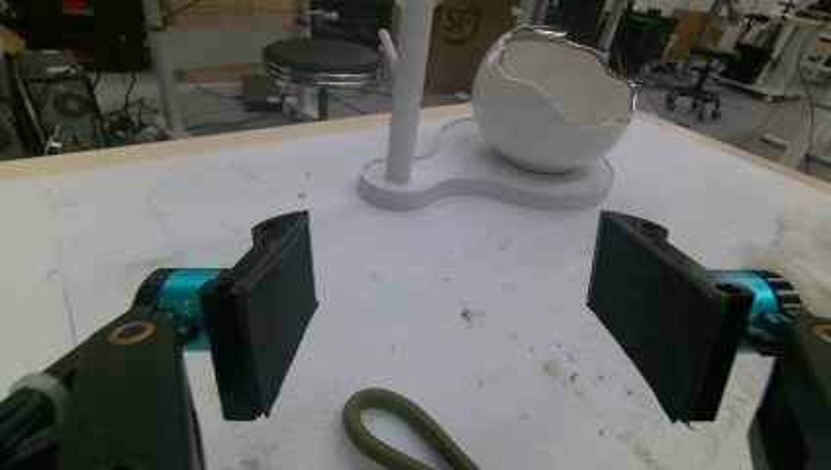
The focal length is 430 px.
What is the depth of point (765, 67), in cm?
351.0
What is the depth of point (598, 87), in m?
0.375
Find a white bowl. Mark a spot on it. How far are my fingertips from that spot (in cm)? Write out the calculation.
Where the fingertips would meet: at (451, 263), depth ~ 11.4 cm
White bowl: at (551, 100), depth ~ 31.1 cm
Forward = object depth - fingertip depth = 31.1 - 11.4 = 19.7 cm
Right of the fingertips ~ 9.0 cm
Down from the fingertips ~ -10.6 cm
Distance = sqrt(forward**2 + right**2 + down**2) = sqrt(19.7**2 + 9.0**2 + (-10.6)**2) = 24.1 cm
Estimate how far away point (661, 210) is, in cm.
37.9
